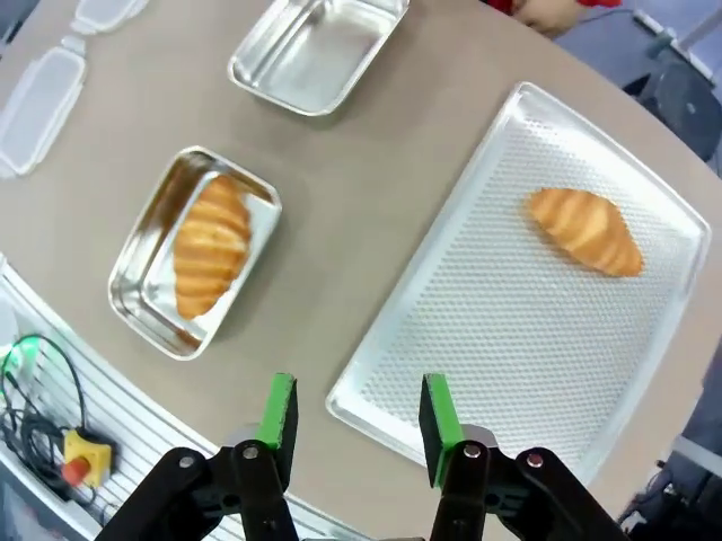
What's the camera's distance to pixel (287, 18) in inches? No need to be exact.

15 inches

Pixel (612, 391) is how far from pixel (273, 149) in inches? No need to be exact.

18 inches

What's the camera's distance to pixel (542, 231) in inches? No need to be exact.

15 inches

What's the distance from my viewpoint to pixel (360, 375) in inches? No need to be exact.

16 inches

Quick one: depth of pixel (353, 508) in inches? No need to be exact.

16 inches

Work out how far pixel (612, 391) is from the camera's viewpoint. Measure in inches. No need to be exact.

15 inches

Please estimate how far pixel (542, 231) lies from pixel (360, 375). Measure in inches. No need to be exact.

9 inches

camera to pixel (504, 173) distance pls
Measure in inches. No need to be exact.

16 inches

